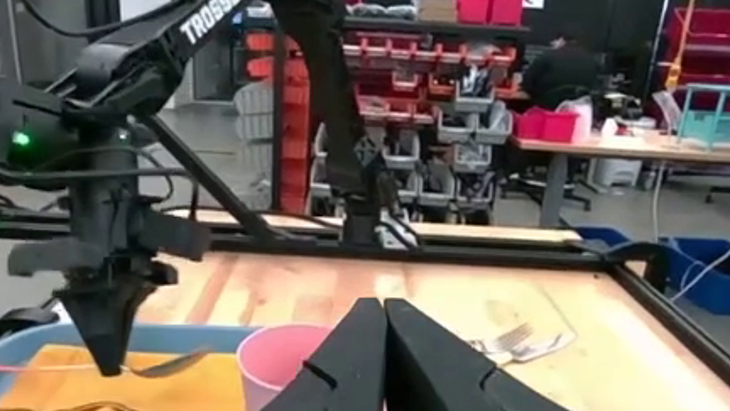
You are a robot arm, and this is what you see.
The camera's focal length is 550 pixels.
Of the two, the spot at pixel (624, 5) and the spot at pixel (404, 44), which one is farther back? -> the spot at pixel (624, 5)
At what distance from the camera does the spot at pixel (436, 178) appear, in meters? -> 2.35 m
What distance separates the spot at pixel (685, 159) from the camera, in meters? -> 2.26 m
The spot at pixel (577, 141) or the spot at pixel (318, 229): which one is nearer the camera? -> the spot at pixel (318, 229)
